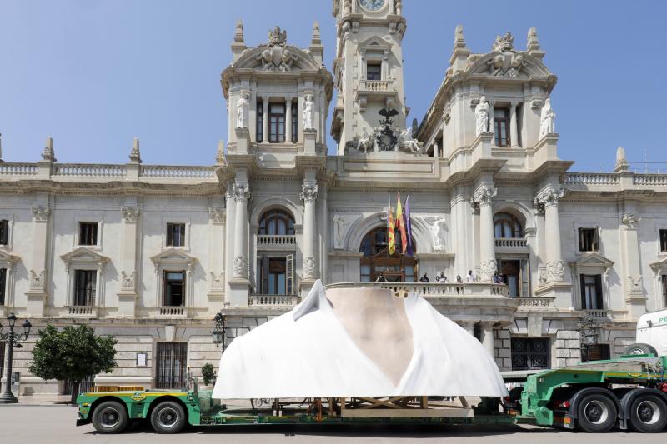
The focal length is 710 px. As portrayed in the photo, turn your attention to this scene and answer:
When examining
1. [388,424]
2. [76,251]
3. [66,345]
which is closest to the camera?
[388,424]

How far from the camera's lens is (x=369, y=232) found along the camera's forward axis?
4038 centimetres

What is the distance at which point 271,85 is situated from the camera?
134 ft

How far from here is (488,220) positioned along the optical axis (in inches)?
1494

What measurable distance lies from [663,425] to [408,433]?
680 centimetres

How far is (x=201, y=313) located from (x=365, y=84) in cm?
1850

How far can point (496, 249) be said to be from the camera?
39250 millimetres

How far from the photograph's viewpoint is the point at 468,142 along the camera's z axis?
4009cm

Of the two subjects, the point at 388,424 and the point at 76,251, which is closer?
the point at 388,424

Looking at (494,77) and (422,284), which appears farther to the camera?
(494,77)

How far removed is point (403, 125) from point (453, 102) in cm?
580

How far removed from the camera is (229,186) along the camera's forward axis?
38375mm

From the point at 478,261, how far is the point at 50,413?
74.1ft

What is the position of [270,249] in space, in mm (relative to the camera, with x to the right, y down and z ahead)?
(-3411, 1491, 38688)

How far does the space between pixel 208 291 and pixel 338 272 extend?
734cm

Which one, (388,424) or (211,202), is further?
(211,202)

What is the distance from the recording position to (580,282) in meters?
40.3

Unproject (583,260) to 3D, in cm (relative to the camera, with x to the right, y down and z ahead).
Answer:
(1405, 216, 4016)

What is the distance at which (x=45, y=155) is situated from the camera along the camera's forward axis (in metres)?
41.0

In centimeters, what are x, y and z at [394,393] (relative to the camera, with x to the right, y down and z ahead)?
(148, 415, 1727)

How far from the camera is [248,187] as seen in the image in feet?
124

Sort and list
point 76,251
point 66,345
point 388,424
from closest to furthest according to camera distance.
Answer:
point 388,424 < point 66,345 < point 76,251

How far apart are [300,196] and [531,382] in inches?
835
